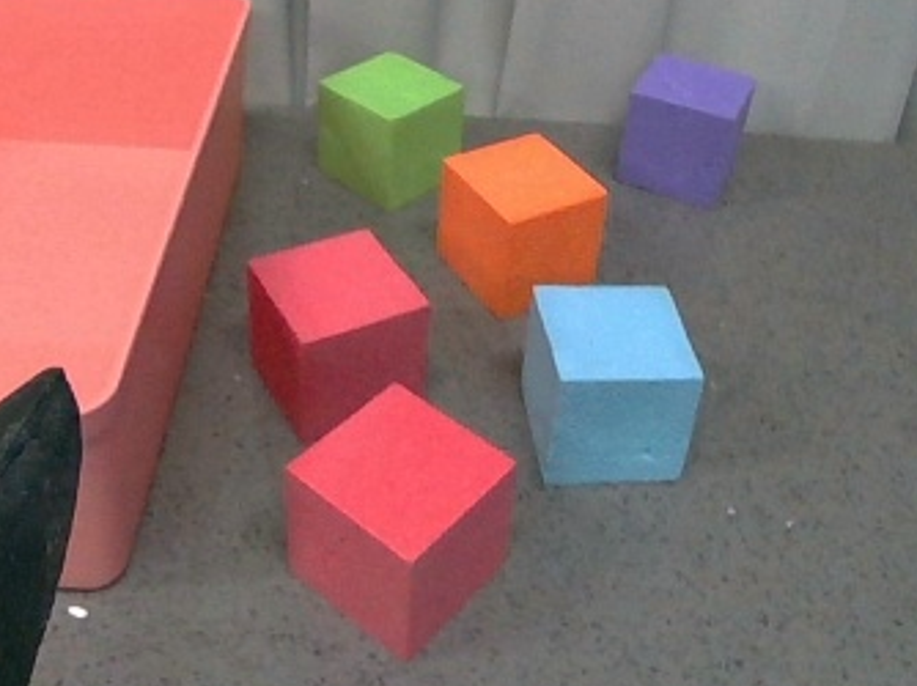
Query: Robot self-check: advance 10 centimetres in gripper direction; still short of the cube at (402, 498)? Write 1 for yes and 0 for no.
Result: 1
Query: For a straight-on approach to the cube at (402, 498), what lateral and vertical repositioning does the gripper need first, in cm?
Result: left by 1.8 / down by 20.7
